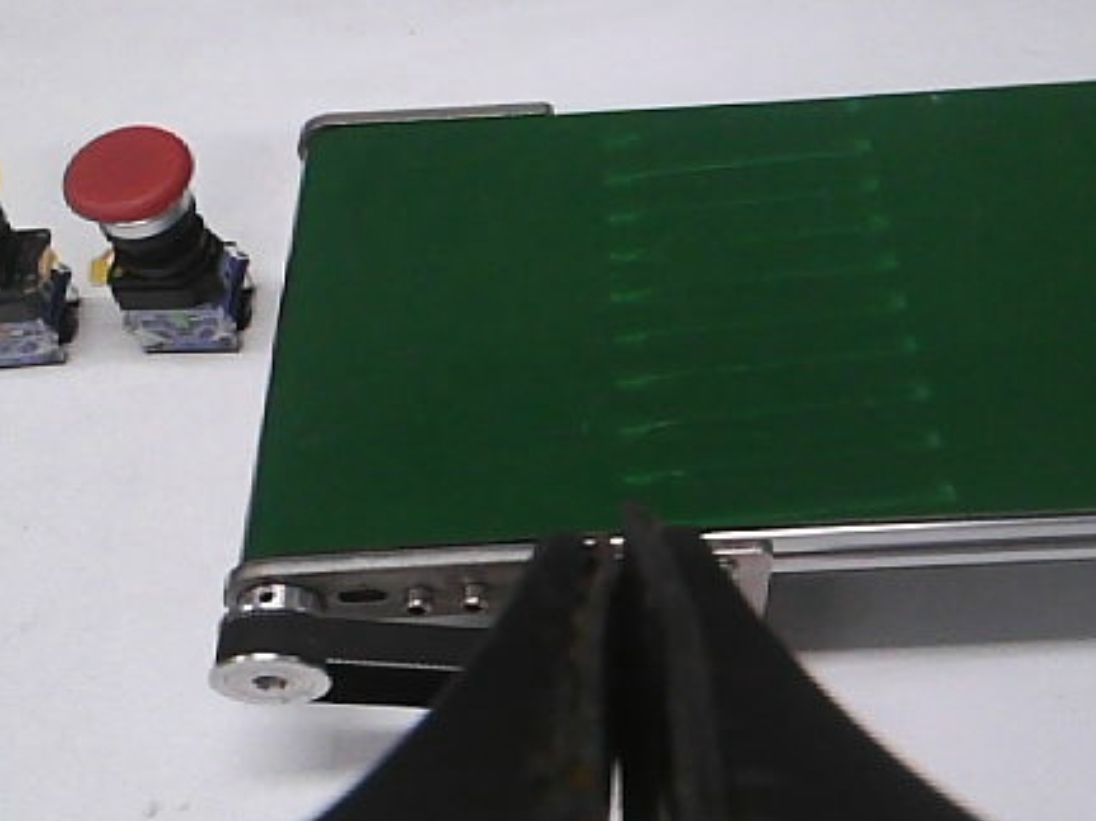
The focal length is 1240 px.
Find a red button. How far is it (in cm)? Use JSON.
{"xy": [128, 174], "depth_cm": 37.5}
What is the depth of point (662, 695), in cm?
9.1
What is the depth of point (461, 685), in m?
0.085
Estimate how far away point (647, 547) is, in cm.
11.2
